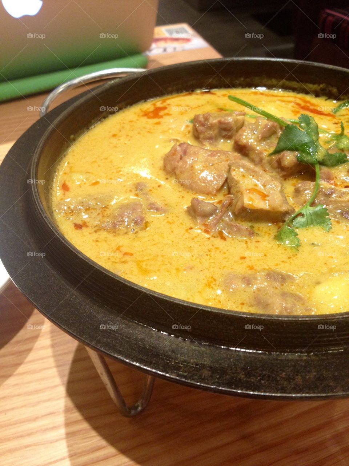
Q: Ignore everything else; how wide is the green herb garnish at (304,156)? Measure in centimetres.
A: Approx. 4.5 cm.
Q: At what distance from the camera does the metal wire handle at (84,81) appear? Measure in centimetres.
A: Approx. 40.7 cm.
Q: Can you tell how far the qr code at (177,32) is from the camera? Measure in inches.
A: Approx. 27.1 in.
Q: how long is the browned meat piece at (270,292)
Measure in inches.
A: Approx. 1.7 in.
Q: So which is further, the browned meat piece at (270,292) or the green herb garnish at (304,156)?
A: The green herb garnish.
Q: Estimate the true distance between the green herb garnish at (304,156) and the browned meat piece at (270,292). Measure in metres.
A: Approx. 0.096 m.
